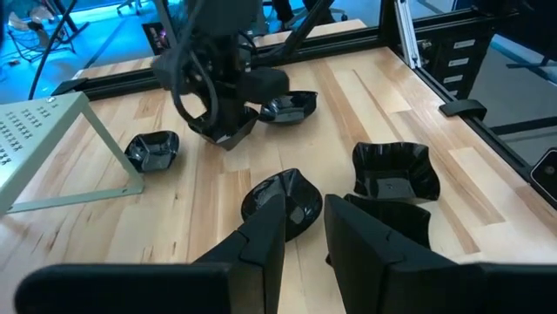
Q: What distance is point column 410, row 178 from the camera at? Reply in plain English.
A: Depth: 34.5cm.
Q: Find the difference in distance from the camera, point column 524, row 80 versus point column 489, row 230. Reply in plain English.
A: Roughly 163.7cm.
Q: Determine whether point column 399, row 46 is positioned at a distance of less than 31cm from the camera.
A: No
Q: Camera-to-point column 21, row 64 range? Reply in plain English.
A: Maybe 363.2cm.
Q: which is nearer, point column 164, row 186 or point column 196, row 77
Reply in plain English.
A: Point column 196, row 77 is nearer.
